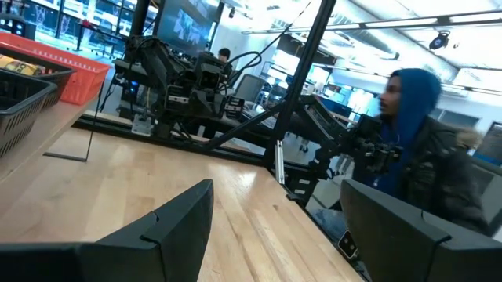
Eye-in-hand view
- the black basket at [25, 91] offset above or below gripper aim (wrist camera): Up by 1.2 cm
- the orange basket at [82, 88] lateral displacement relative to the gripper: Left by 28.2 cm
- the orange basket at [82, 88] forward separation from the gripper tips along the approach axis: 30.8 cm
